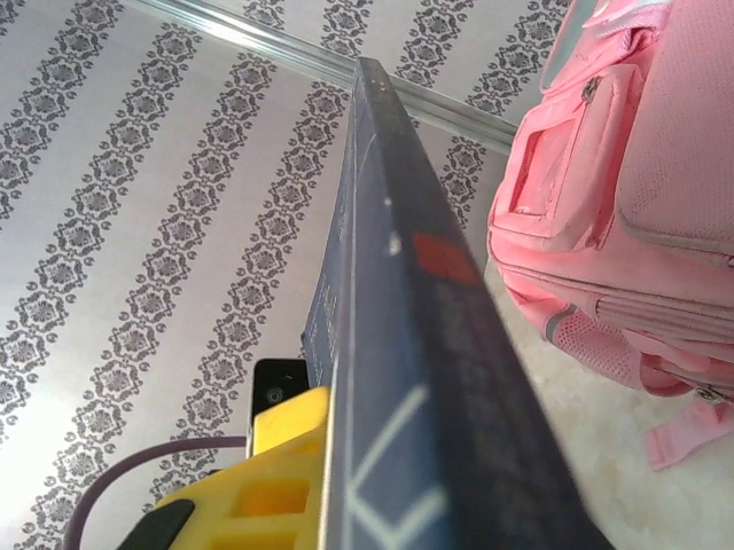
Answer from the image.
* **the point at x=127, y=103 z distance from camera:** 72.2 centimetres.
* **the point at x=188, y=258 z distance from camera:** 69.5 centimetres.
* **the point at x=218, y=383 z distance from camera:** 66.8 centimetres.
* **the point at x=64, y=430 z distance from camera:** 62.0 centimetres.
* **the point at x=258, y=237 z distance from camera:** 72.2 centimetres.
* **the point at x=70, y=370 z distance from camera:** 63.5 centimetres.
